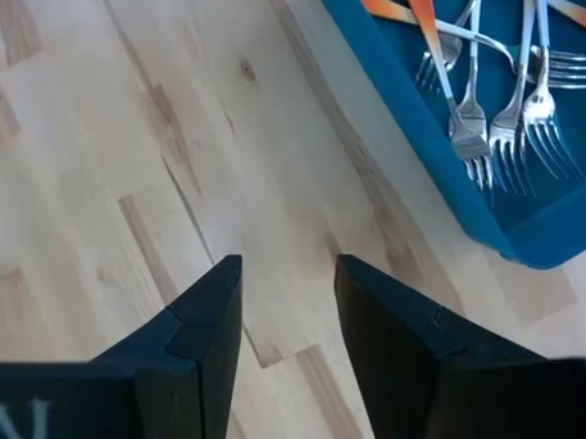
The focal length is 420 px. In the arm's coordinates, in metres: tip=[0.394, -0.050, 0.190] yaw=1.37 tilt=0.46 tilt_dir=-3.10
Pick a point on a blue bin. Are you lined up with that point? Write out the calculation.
Blue bin: pixel (569, 221)
Going straight down, the gripper lands at: (307, 256)
Offset right in the image ≈ 0.162 m
Offset up in the image ≈ 0.022 m
Image right, in the arm's axes = (cos(yaw), sin(yaw)) = (cos(1.37), sin(1.37)) = (0.199, 0.980)
Image up, in the arm's axes = (-sin(yaw), cos(yaw)) = (-0.980, 0.199)
Move = offset right × image right + offset up × image up = 0.162 × (0.199, 0.980) + 0.022 × (-0.980, 0.199) = (0.011, 0.163) m
Target = tip + move = (0.394, -0.050) + (0.011, 0.163) = (0.405, 0.113) m
Distance to move = √(0.011² + 0.163²) = 0.163 m
Lined up (within 0.02 m)? 0.163 ≥ 0.02, so no
